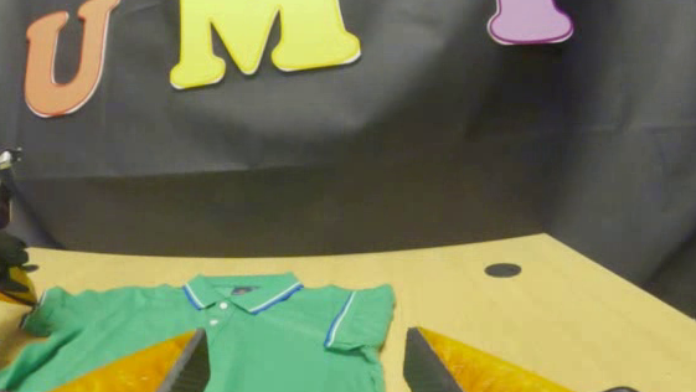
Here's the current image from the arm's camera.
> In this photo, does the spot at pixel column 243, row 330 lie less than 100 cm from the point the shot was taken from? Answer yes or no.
yes
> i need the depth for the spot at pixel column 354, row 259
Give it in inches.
roughly 26.6 in
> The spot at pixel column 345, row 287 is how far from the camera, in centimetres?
roughly 56.1 cm
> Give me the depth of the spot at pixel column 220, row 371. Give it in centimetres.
roughly 34.7 cm
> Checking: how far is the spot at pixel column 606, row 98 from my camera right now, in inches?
roughly 22.4 in
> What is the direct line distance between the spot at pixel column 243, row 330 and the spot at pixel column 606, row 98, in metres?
roughly 0.686 m
